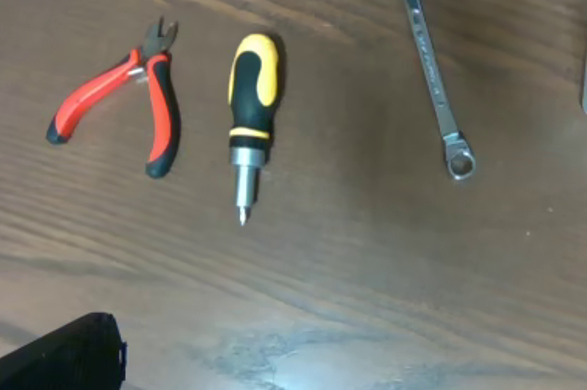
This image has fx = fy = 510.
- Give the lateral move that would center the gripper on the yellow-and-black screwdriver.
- Left 2.8 inches
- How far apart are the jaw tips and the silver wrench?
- Approx. 10.5 inches
